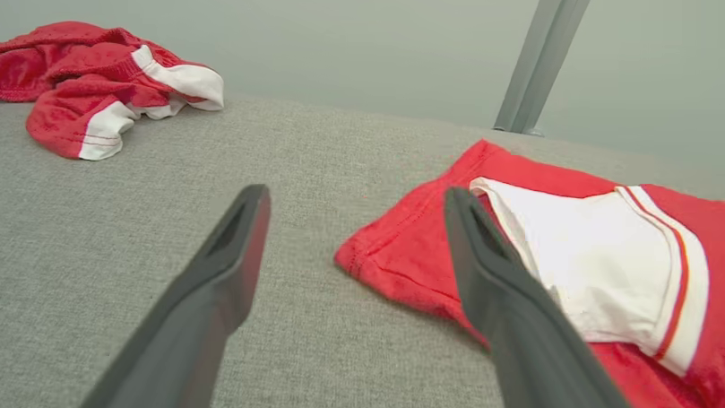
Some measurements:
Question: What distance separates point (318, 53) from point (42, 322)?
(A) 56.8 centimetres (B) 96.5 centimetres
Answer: A

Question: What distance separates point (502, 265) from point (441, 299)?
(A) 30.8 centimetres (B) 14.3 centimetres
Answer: B

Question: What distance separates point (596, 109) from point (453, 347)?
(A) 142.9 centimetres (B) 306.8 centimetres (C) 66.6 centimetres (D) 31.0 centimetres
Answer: C

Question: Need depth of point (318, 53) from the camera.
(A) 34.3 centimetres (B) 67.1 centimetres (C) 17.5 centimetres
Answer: B

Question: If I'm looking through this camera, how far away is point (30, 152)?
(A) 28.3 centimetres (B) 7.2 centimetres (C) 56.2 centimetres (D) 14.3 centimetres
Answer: A

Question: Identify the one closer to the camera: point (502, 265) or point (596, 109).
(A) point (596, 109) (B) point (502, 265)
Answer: B

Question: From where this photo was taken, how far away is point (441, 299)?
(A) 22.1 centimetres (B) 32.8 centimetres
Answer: A

